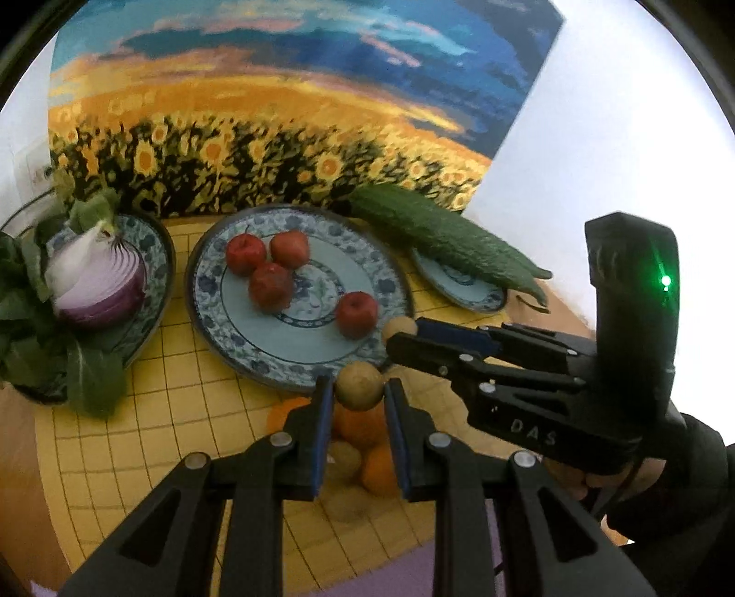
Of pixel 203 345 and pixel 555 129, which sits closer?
pixel 203 345

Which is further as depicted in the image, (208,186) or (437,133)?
(437,133)

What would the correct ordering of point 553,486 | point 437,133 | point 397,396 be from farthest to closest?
point 437,133
point 397,396
point 553,486

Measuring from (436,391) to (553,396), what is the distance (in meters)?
0.12

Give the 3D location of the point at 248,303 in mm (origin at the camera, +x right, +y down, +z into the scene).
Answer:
(-75, -6, 189)

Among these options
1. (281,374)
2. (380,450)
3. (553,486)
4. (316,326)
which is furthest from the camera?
(316,326)

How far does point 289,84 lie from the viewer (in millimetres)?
166

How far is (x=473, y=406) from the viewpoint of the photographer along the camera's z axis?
0.10m

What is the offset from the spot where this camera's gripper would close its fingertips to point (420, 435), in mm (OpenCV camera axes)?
(21, 4, -49)

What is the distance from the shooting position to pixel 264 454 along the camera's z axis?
0.225 ft

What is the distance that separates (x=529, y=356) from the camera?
0.15 meters

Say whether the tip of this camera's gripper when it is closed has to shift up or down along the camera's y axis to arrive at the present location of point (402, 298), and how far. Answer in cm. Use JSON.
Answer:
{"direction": "up", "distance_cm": 4.6}

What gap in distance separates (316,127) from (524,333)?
0.771 ft

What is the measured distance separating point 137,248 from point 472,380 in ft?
0.82

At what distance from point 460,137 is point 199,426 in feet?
1.20

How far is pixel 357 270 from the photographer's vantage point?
0.25 m

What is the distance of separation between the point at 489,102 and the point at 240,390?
373 millimetres

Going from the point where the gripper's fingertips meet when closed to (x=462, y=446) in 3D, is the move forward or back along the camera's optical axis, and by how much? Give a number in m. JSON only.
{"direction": "back", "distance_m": 0.060}

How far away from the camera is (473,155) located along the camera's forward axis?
0.29m

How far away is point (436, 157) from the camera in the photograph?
0.28m

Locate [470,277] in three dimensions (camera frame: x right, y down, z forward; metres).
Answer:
(0.137, -0.042, 0.312)

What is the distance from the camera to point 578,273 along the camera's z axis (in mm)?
379

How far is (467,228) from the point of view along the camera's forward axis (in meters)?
0.28

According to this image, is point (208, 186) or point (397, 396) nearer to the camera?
point (397, 396)

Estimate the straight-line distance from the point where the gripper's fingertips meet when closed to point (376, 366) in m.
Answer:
0.06

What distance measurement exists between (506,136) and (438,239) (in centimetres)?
22.0

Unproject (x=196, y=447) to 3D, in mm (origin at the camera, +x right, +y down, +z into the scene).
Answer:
(-91, 77, 129)
